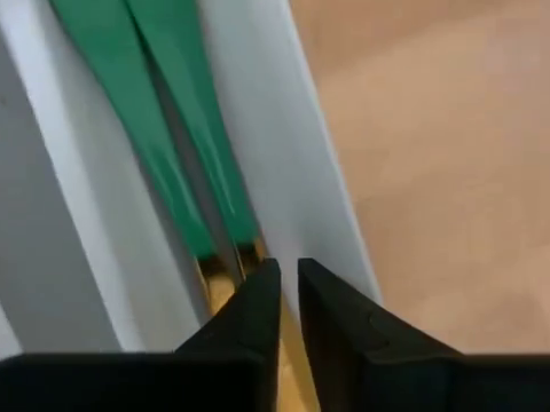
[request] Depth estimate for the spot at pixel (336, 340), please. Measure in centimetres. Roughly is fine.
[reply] About 7cm.
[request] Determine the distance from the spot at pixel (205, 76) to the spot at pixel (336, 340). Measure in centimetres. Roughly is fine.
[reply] Looks like 9cm.
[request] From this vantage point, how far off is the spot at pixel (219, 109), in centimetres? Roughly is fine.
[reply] Roughly 12cm from the viewpoint.
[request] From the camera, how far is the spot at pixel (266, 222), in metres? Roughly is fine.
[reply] It's roughly 0.12m from the lens.
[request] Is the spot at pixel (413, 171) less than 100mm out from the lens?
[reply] no
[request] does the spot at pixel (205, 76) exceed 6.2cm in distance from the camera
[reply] yes
